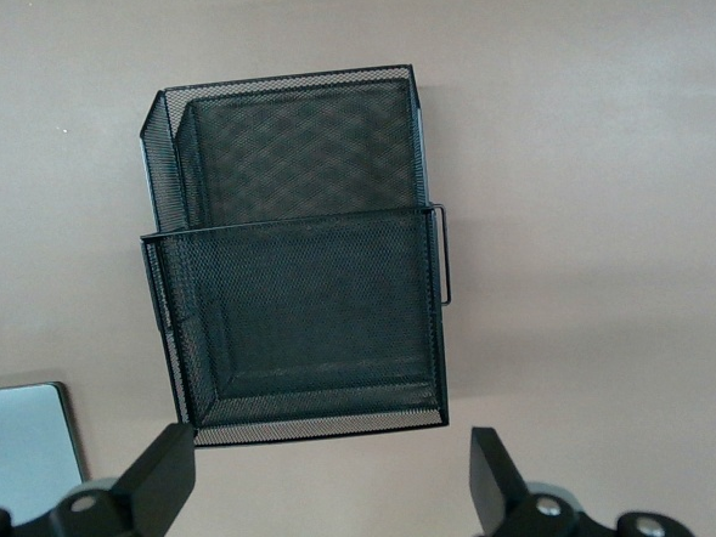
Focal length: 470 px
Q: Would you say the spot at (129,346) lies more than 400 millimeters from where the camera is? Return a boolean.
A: True
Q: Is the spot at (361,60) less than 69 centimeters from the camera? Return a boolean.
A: True
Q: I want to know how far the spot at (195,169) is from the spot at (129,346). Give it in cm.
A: 23.3 centimeters
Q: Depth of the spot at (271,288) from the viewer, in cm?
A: 55.2 centimeters
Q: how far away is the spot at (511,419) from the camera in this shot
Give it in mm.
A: 581 millimeters
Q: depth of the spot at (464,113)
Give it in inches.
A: 20.4 inches
